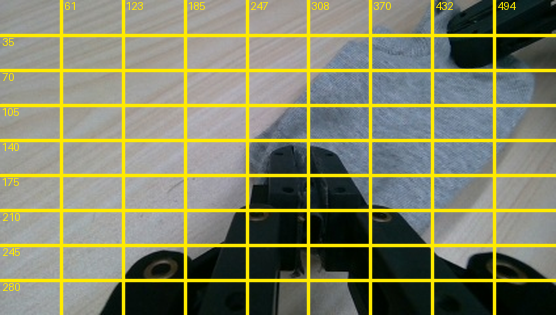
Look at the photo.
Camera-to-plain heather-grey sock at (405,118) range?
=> 12.2 centimeters.
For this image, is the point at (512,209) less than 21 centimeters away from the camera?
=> Yes.
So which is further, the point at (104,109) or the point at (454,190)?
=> The point at (104,109).
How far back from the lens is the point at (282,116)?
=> 12.6 centimeters.
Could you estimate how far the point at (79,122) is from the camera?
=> 12.6 centimeters.
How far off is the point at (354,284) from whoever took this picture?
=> 7.3 centimeters.
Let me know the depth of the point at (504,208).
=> 12.6 centimeters.
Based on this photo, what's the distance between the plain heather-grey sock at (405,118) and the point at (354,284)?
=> 7.8 centimeters.
